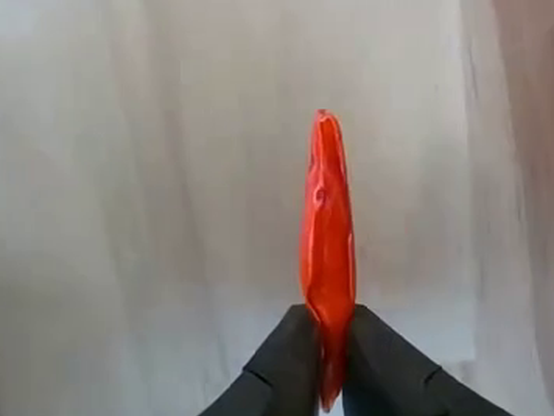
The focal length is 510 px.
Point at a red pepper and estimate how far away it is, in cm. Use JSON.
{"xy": [327, 250], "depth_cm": 10.1}
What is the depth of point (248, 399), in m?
0.07
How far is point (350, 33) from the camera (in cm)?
11.1
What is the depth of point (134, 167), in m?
0.12
